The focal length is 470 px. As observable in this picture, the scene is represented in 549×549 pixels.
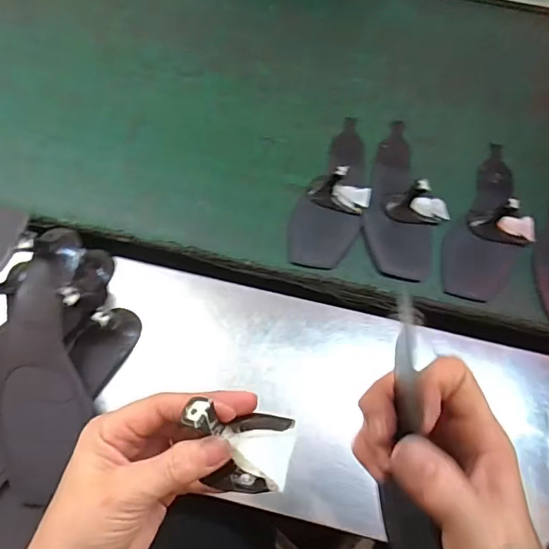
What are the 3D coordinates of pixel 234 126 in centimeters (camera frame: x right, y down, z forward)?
(-5.1, -19.2, 61.2)

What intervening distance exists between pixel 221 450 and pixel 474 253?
0.391 metres

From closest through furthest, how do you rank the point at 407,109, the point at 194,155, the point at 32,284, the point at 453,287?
the point at 32,284 < the point at 453,287 < the point at 194,155 < the point at 407,109

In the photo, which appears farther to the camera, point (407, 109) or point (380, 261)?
point (407, 109)

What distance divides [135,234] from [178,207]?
59 mm

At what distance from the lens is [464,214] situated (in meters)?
0.554

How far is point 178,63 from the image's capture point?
670 millimetres

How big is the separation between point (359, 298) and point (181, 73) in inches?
15.96

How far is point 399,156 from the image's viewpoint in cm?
60.9

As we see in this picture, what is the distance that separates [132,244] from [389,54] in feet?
1.574

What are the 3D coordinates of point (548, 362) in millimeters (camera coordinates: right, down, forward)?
(266, 85, 458)

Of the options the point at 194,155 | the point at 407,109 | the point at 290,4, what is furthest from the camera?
the point at 290,4

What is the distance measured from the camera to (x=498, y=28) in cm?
69.8

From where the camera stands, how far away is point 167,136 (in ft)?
1.991

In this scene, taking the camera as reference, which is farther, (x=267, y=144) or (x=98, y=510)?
(x=267, y=144)

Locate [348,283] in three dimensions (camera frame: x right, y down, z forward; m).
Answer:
(0.081, 0.010, 0.518)

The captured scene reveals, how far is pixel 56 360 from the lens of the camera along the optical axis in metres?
0.400

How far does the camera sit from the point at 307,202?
1.848 feet

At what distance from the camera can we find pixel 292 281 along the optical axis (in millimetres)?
516

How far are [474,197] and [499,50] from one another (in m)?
0.293

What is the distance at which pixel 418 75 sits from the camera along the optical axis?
27.15 inches

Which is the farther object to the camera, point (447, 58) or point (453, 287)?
point (447, 58)

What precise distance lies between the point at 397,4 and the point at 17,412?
765 millimetres
